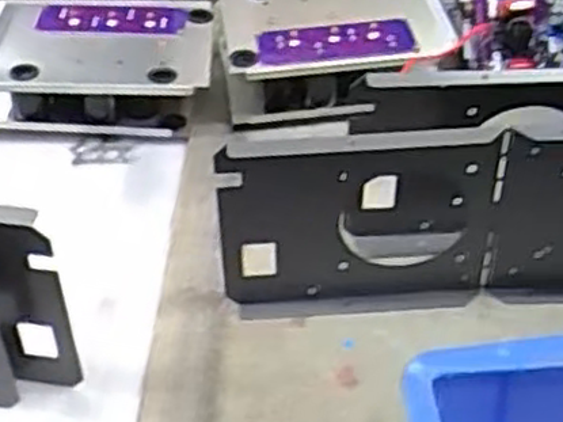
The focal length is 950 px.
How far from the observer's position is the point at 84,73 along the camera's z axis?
2.605 feet

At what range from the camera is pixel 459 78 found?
624 millimetres

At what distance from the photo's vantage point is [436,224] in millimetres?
721

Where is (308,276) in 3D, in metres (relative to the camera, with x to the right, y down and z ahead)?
(0.019, 0.046, 0.679)

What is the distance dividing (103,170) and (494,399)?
514 mm

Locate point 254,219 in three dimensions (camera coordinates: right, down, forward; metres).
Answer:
(-0.018, 0.005, 0.641)

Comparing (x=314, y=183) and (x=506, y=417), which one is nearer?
(x=506, y=417)

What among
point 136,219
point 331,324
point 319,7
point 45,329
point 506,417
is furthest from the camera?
point 319,7

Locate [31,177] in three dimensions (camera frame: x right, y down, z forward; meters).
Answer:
(-0.221, -0.030, 0.832)

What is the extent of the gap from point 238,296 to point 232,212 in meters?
0.078

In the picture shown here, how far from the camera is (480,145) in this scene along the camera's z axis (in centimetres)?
59.9

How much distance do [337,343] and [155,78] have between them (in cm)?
28.4

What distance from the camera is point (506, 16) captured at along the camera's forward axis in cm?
83.5

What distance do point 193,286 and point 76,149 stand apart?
20.2 cm

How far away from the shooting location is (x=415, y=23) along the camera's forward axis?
0.898 m

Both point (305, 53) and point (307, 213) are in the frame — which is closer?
point (307, 213)

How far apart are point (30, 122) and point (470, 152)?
0.413m

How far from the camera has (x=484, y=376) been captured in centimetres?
37.1

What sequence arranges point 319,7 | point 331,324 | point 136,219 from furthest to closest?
point 319,7 → point 136,219 → point 331,324

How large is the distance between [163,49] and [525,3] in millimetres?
325

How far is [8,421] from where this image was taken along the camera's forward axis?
0.626 m

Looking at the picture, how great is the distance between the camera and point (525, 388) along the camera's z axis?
14.80 inches

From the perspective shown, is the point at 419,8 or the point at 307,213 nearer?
the point at 307,213
